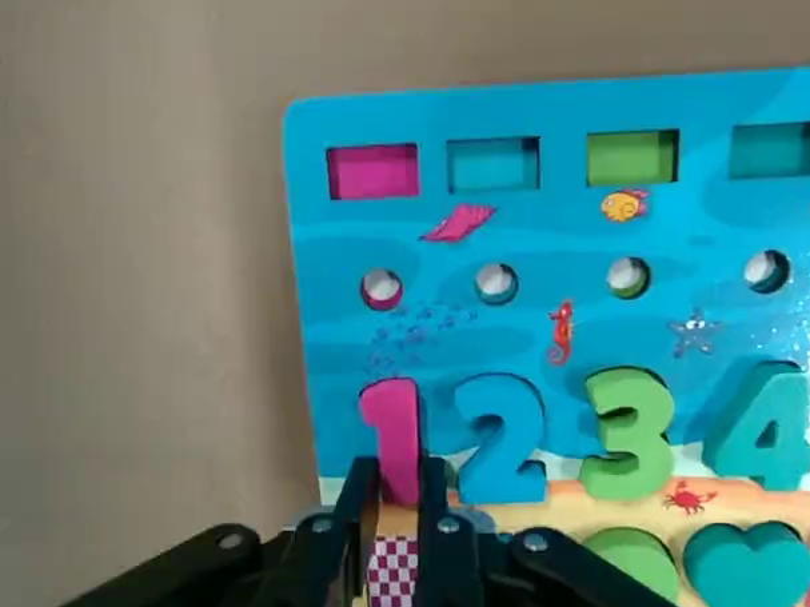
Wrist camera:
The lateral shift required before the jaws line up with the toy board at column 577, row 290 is 0.050 m to the right.
